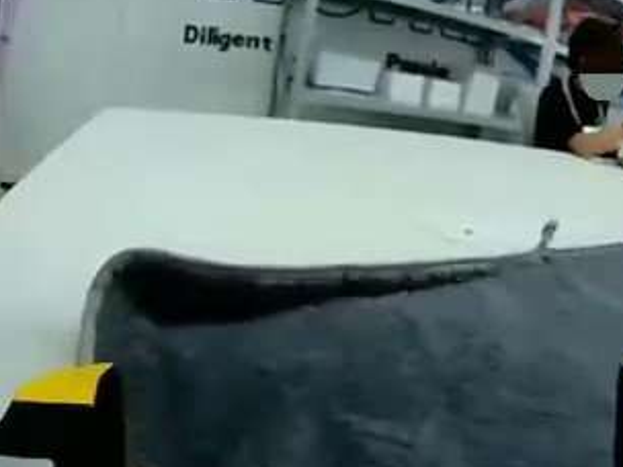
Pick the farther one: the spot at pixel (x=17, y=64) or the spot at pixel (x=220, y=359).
the spot at pixel (x=17, y=64)
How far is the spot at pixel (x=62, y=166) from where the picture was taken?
455 millimeters
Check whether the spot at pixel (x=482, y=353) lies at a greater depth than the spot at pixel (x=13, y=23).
no
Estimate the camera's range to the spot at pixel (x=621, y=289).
325 millimeters
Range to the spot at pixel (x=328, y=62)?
2254 millimeters
